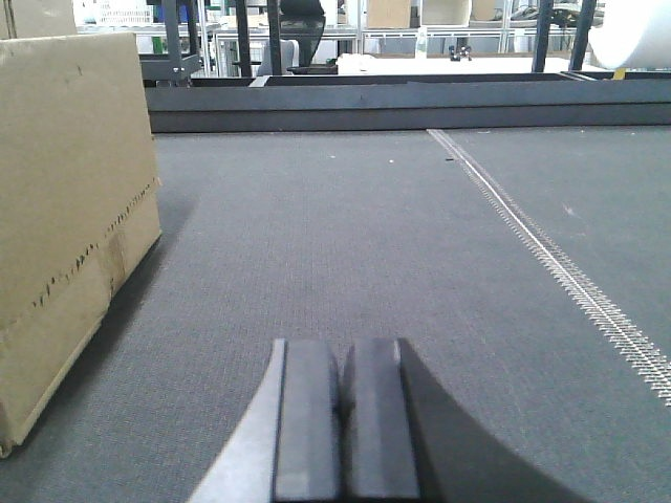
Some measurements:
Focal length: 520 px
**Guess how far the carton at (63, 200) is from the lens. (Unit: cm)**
About 33cm.

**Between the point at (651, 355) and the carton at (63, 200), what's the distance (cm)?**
About 40cm.

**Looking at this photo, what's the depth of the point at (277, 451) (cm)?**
About 8cm.

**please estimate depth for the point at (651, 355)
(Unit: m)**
About 0.35m.

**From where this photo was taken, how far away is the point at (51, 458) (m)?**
About 0.28m.

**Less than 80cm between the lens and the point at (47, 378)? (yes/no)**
Yes.

